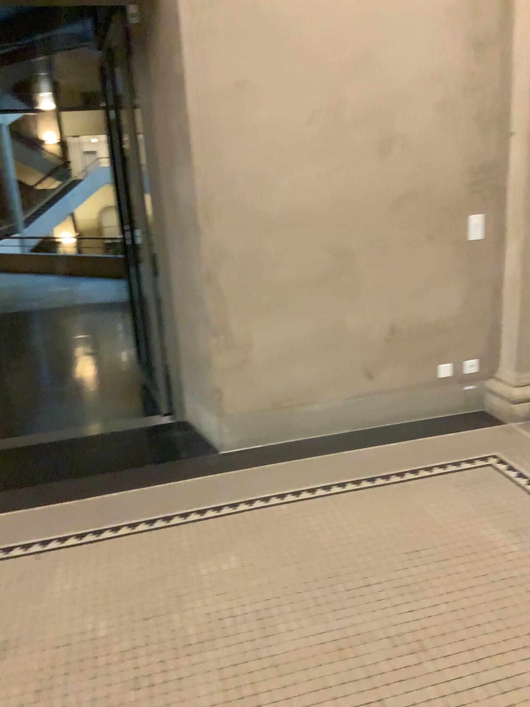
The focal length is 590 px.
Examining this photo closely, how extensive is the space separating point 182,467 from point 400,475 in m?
1.19

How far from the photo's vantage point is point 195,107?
301 cm

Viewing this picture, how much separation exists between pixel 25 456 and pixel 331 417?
6.09 ft

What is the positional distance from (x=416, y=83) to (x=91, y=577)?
116 inches

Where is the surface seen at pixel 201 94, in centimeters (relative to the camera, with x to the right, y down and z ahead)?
(-32, -128, 300)

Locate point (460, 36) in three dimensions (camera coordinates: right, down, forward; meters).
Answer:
(1.06, -1.67, 3.17)

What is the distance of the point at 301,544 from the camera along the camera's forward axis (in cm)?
254

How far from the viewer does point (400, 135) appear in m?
3.27

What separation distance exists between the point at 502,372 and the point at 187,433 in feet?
6.62

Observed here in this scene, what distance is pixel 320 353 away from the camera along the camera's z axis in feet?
11.4

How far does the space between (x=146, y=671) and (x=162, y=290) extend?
2.17 m

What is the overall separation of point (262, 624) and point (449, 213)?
2491mm

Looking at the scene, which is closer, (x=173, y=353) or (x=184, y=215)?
(x=184, y=215)

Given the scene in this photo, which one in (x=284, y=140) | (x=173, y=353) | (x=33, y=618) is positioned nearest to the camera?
(x=33, y=618)

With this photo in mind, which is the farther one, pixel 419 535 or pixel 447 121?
pixel 447 121

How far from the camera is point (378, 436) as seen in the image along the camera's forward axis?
3529mm

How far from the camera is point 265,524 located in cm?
270

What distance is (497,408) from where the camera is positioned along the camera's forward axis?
3.67 metres

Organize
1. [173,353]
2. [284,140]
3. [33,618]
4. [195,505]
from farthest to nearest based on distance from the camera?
[173,353] → [284,140] → [195,505] → [33,618]

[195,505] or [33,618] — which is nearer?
[33,618]

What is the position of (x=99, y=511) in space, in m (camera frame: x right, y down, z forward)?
(-0.81, 0.81, 2.90)

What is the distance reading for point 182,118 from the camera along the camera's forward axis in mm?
3051

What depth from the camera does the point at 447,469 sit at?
306 centimetres
